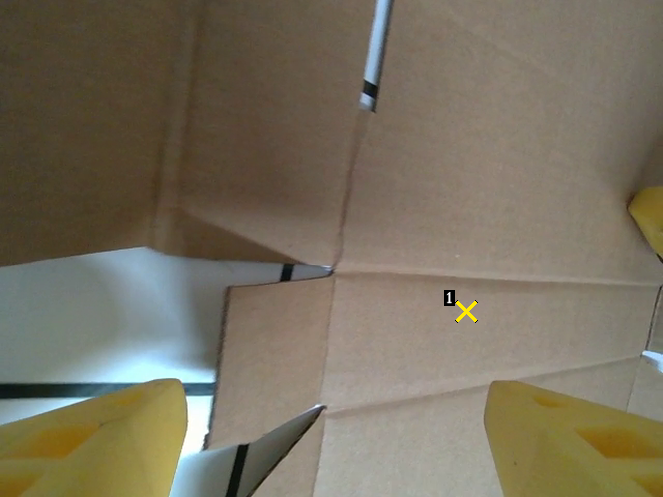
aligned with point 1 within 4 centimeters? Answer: No
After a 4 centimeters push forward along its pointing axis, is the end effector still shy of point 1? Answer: Yes
